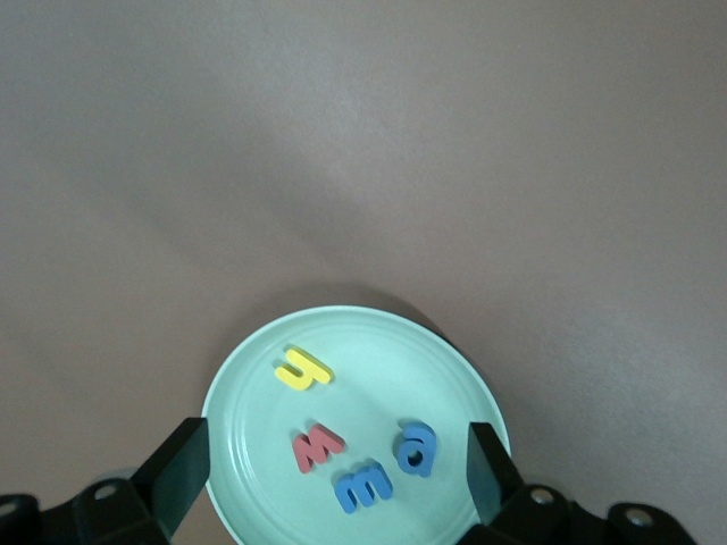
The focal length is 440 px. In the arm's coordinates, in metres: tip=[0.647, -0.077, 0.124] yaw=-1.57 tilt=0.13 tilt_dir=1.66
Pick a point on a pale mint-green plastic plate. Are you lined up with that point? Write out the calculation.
Pale mint-green plastic plate: pixel (400, 375)
Where the gripper would land: (376, 352)
Offset right in the picture ~ 0.015 m
Offset up in the picture ~ -0.015 m
Picture right, in the arm's axes = (cos(yaw), sin(yaw)) = (cos(-1.57), sin(-1.57)) = (0.001, -1.000)
Picture up, in the arm's axes = (-sin(yaw), cos(yaw)) = (1.000, 0.001)
Move = offset right * picture right + offset up * picture up = 0.015 * (0.001, -1.000) + (-0.015) * (1.000, 0.001) = (-0.015, -0.015) m
Target = tip + move = (0.647, -0.077) + (-0.015, -0.015) = (0.632, -0.092) m
Distance to move = sqrt((-0.015)**2 + (-0.015)**2) = 0.021 m
Lined up (within 0.02 m)? 0.021 >= 0.02, so no
